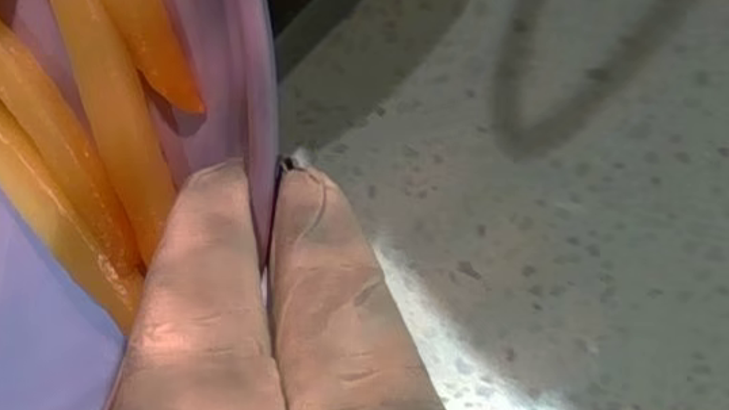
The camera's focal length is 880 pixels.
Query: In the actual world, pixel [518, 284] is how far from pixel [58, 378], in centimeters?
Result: 10.9 centimeters
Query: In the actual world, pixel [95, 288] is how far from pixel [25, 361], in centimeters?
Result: 3.3 centimeters
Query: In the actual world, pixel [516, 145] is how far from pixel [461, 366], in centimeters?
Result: 5.6 centimeters
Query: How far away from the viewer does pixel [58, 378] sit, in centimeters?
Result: 15.7 centimeters
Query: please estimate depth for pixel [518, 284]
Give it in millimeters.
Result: 214 millimeters
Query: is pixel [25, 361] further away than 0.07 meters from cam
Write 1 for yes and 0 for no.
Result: 1
